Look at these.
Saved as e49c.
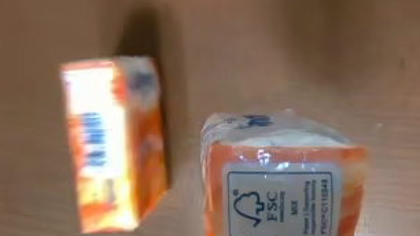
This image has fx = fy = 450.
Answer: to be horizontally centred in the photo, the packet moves right.
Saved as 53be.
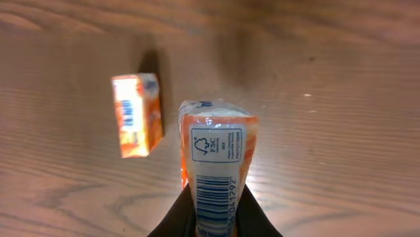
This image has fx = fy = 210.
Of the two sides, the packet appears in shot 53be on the left.
